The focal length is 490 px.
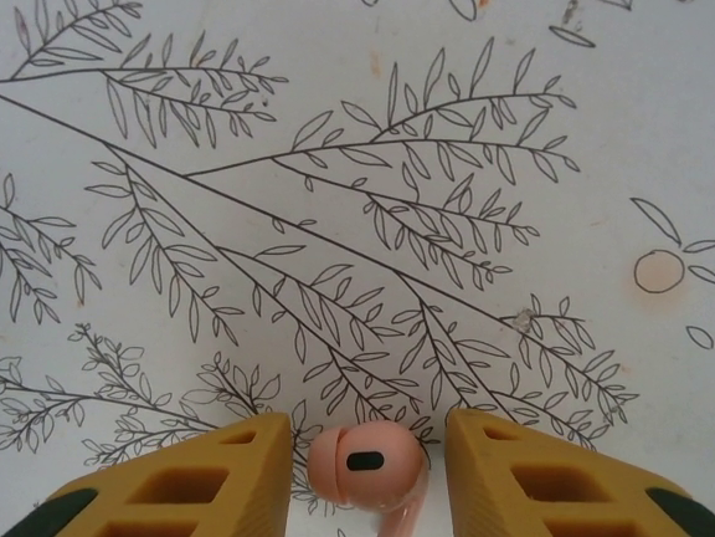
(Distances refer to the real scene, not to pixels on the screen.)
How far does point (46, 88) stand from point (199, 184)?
3.2 cm

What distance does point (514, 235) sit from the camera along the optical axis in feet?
0.28

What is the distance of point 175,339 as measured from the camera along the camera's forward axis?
0.314 ft

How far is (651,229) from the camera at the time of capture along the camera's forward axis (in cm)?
8.3

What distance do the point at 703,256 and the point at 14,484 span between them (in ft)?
0.47

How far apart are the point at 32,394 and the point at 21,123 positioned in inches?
2.12

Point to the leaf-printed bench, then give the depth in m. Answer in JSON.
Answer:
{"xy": [340, 148], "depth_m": 0.085}

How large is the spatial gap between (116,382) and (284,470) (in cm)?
4.0

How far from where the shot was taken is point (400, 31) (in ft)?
0.26

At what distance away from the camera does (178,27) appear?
0.08m

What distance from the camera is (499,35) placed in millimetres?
78

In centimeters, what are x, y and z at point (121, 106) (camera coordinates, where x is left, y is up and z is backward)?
(4.2, 2.9, -8.7)

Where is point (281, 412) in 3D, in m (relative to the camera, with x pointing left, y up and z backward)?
(0.015, -0.028, -0.097)

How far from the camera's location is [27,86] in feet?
0.29

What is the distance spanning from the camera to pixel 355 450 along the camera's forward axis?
0.09m
